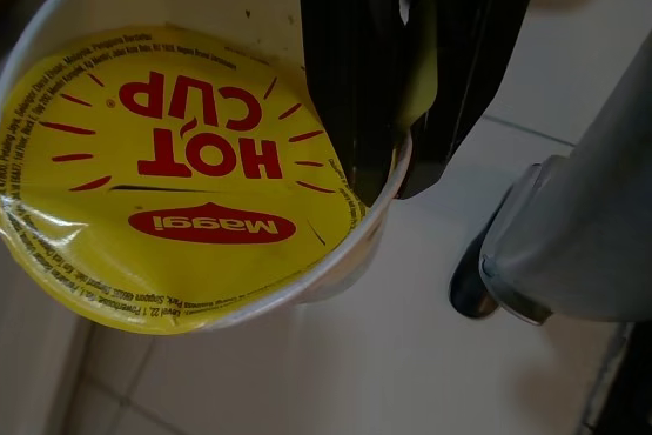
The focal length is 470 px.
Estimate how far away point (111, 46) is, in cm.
11.2
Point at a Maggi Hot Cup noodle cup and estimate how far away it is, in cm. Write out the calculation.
Location: (165, 186)
Opposite edges: (13, 252), (302, 98)
Apparent size = sqrt((302 - 13)^2 + (252 - 98)^2) = 327 px
True size ≈ 8.0 cm
Depth = focal length * true size / apparent size = 470 * 8.0 / 327 = 11.5 cm
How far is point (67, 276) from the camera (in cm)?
8.7
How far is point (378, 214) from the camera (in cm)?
8.3
